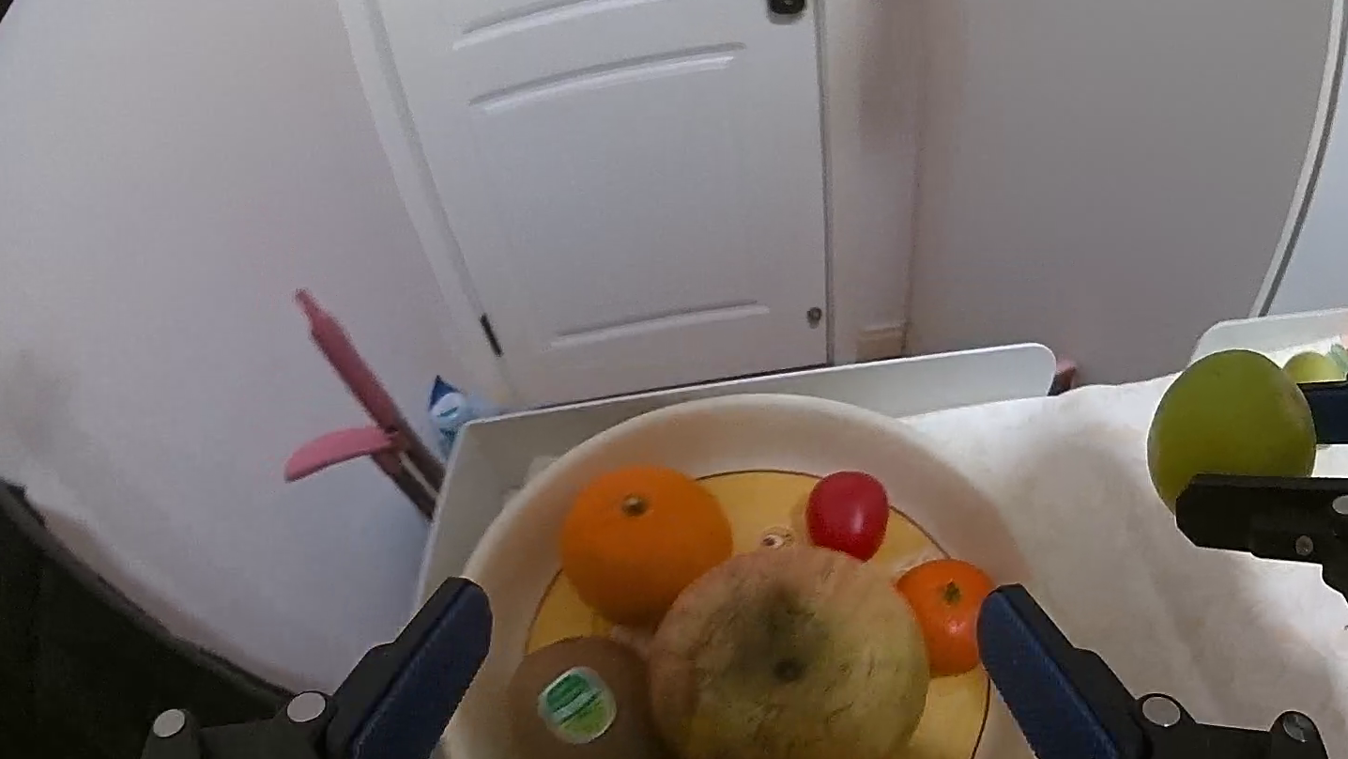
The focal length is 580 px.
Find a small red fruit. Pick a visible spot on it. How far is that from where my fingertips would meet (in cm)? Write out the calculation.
Where the fingertips would meet: pixel (736, 570), depth: about 13.1 cm
Small red fruit: pixel (847, 503), depth: about 19.5 cm
Ahead = object depth - fingertip depth = 19.5 - 13.1 = 6.4 cm
Right of the fingertips: about 3.8 cm
Down from the fingertips: about -0.6 cm
Distance = sqrt(ahead^2 + right^2 + down^2) = sqrt(6.4^2 + 3.8^2 + (-0.6)^2) = 7.5 cm
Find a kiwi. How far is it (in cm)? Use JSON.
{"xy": [591, 750], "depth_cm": 13.0}
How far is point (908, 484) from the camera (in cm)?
21.0
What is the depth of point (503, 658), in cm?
17.5
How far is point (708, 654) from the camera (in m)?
0.126
